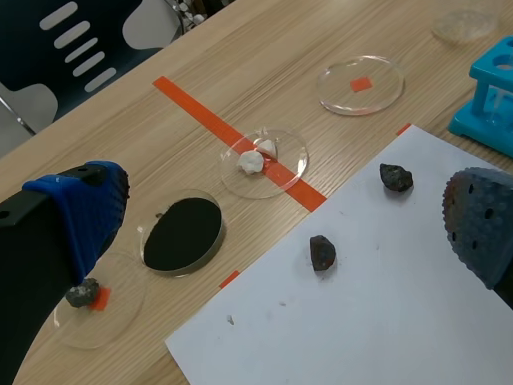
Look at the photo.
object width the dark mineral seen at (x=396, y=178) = 1.0 inches
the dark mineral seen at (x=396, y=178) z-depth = 12.8 inches
